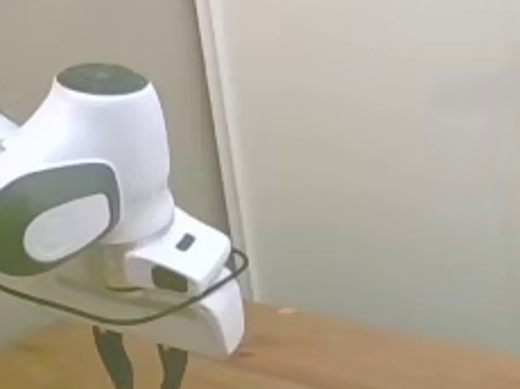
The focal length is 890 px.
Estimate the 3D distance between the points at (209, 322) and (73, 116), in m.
0.216
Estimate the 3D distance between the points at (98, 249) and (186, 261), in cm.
7.1
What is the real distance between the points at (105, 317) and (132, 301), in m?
0.041
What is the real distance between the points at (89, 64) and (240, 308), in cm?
24.4
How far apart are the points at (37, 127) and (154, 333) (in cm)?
23.3
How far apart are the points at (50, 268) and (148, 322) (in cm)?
15.4
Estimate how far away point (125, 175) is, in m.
0.677
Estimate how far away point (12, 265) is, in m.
0.633
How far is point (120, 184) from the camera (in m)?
0.678
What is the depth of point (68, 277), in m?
0.793
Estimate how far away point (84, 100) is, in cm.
64.6
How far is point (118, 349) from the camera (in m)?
0.827
